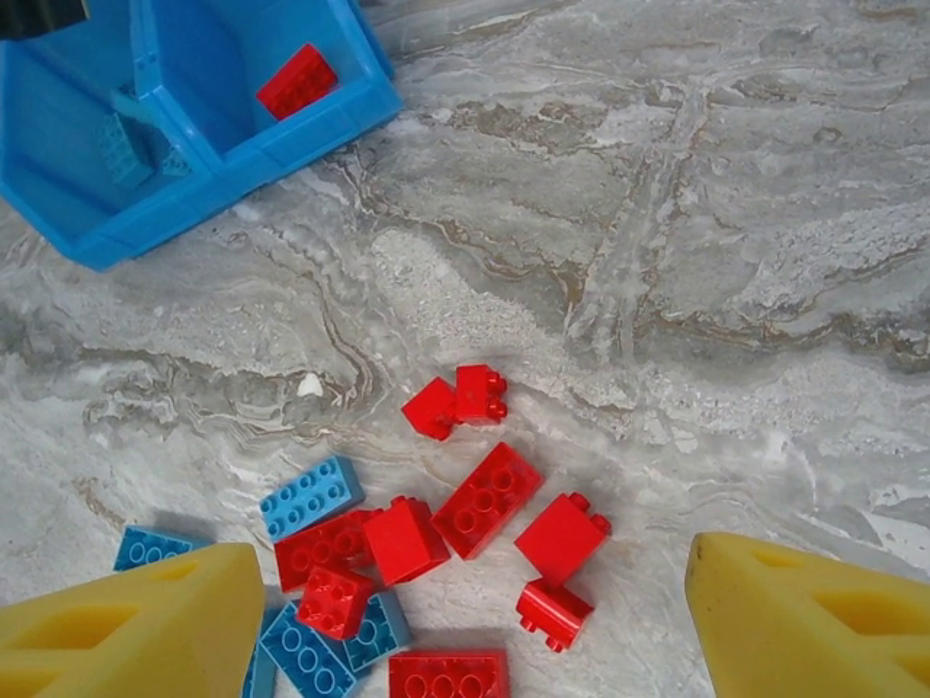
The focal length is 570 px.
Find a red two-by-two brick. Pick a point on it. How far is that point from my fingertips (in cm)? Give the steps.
Where the fingertips would meet: at (473, 564), depth: about 9.3 cm
Red two-by-two brick: at (337, 595), depth: about 31.5 cm
Forward = object depth - fingertip depth = 31.5 - 9.3 = 22.2 cm
Right of the fingertips: about -7.3 cm
Down from the fingertips: about 10.2 cm
Total distance = sqrt(forward^2 + right^2 + down^2) = sqrt(22.2^2 + (-7.3)^2 + 10.2^2) = 25.5 cm
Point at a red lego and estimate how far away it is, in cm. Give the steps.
Location: (504, 480)
Opposite edges: (448, 543), (523, 460)
Apparent span = sqrt((523 - 448)^2 + (543 - 460)^2) = 112 px
True span: about 6.4 cm
Distance from the camera = focal length * true span / apparent span = 570 * 6.4 / 112 = 32.6 cm
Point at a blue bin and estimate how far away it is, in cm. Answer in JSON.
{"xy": [195, 58], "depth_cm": 45.4}
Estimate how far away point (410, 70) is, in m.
0.47
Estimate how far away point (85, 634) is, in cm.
7.1
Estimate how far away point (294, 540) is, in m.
0.36
